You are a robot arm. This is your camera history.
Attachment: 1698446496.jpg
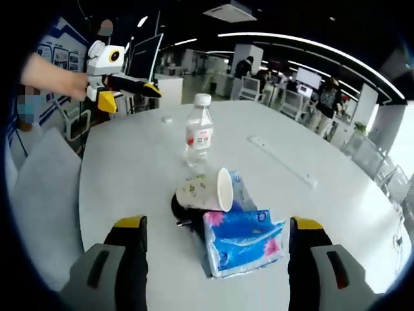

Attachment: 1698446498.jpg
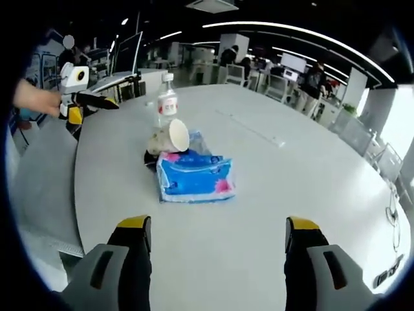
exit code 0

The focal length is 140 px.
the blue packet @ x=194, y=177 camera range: 233 millimeters
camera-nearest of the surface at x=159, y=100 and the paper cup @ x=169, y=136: the paper cup @ x=169, y=136
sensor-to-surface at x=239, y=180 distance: 292 millimeters
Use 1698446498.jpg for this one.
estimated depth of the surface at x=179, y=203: 234 millimeters
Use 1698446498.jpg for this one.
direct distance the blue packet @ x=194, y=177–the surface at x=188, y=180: 11 millimeters
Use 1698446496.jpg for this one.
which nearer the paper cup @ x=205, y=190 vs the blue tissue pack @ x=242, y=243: the blue tissue pack
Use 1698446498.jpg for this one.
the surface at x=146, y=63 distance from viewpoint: 3217 millimeters
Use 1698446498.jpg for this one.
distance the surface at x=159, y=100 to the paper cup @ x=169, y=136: 162 millimeters
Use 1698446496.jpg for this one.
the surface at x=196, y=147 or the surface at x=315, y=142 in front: the surface at x=196, y=147
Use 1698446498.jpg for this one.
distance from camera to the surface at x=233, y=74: 2659 millimeters
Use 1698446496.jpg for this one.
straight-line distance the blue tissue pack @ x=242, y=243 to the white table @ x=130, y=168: 307 millimeters
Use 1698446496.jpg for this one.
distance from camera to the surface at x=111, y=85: 202 millimeters
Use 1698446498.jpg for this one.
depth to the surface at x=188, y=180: 230 millimeters
